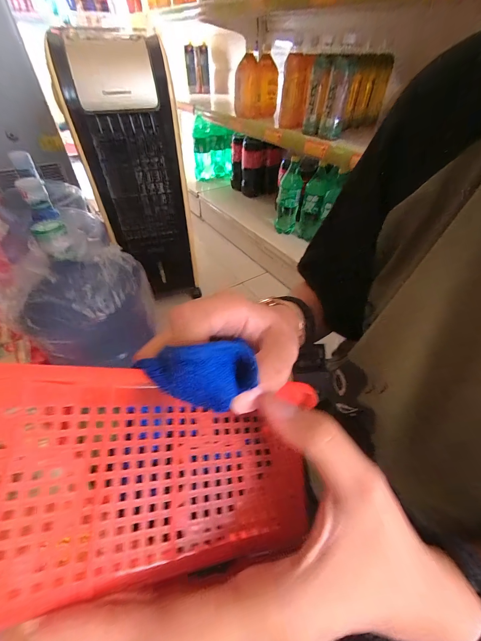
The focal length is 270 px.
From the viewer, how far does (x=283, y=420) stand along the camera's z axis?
114 millimetres

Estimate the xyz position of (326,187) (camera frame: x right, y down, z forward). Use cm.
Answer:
(32.0, -49.8, 100.1)

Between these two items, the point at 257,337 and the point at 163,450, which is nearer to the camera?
the point at 163,450

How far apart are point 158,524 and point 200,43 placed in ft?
7.22

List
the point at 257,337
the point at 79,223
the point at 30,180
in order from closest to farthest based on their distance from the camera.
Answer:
the point at 257,337 < the point at 30,180 < the point at 79,223

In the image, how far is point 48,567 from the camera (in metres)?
0.09

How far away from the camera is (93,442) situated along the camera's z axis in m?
0.11

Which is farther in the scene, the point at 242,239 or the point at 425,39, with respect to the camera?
the point at 242,239

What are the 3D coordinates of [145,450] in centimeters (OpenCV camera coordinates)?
(-4.1, 5.5, 11.4)

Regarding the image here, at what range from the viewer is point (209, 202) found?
1547mm

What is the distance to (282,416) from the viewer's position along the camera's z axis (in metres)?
0.12

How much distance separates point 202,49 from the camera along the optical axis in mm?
1552

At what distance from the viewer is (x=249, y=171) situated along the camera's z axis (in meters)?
1.34

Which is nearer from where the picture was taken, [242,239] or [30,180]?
[30,180]

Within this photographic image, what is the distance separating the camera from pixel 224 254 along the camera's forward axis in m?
1.60

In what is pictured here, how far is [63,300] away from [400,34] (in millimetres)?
1186

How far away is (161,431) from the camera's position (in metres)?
0.12

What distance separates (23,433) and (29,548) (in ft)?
0.12

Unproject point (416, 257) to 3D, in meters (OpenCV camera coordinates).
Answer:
(0.135, -0.049, 0.207)

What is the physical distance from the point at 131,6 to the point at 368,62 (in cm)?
155.4

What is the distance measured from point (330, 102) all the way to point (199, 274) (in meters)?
1.03

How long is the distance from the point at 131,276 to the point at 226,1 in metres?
1.06

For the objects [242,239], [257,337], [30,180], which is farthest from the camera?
[242,239]
